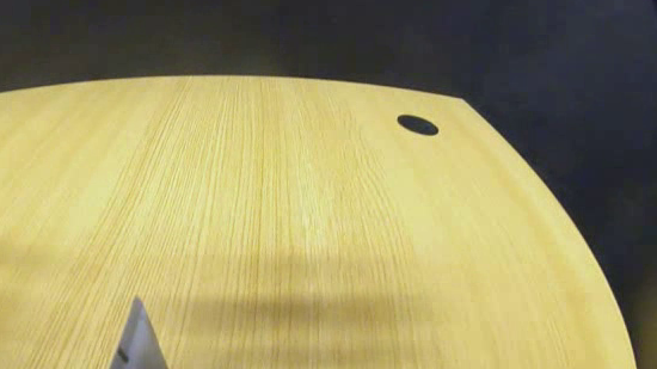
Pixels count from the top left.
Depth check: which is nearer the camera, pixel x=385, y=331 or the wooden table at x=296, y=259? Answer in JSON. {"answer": "pixel x=385, y=331"}
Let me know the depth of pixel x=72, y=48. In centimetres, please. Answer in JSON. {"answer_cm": 46.3}
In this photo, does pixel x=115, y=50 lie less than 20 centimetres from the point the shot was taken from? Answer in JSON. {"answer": false}
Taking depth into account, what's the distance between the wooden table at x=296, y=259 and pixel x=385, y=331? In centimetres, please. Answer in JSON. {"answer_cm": 8.6}
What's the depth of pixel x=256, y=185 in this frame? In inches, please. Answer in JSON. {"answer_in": 13.4}
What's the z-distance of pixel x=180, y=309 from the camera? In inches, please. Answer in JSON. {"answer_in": 8.5}
